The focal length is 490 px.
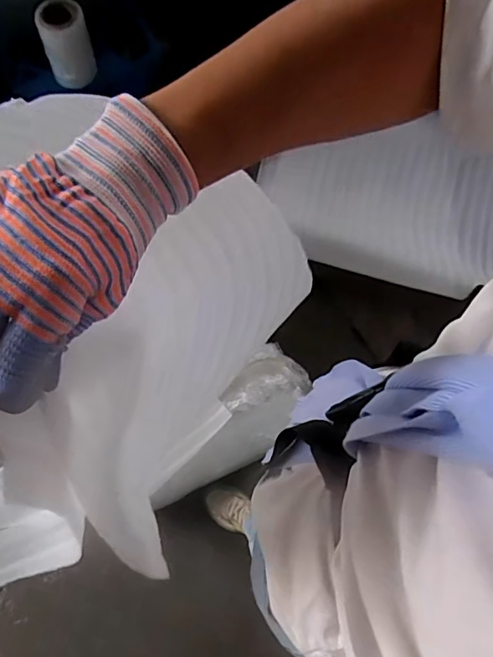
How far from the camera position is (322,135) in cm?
28.4

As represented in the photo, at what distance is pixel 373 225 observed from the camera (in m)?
1.33

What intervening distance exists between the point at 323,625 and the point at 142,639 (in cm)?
110.5

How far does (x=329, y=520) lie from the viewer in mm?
357

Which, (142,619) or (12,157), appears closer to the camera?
(12,157)

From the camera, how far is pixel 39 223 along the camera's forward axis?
0.625 ft

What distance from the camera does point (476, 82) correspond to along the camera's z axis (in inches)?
10.60

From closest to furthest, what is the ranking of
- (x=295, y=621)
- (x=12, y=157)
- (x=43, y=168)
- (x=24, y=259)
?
(x=24, y=259) → (x=43, y=168) → (x=295, y=621) → (x=12, y=157)

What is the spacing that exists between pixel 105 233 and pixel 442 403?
16.0cm

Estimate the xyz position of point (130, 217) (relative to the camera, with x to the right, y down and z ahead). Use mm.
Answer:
(-51, -47, 220)

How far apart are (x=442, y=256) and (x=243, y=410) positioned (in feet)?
2.24

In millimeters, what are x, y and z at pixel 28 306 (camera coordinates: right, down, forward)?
(-83, -7, 184)

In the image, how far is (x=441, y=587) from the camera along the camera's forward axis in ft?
0.59

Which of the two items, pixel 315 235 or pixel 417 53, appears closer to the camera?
pixel 417 53

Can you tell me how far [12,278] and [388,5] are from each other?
208mm

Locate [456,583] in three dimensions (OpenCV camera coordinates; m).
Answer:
(0.076, 0.093, 0.173)

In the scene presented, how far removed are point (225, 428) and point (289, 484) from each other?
0.77 m

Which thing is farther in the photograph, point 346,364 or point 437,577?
point 346,364

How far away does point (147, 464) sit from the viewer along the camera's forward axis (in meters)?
1.05

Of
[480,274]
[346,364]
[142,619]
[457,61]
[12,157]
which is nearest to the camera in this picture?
[457,61]

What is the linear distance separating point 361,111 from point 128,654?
1.37m

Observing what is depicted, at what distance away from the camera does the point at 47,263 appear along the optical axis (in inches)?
7.26

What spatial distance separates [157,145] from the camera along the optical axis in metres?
0.23
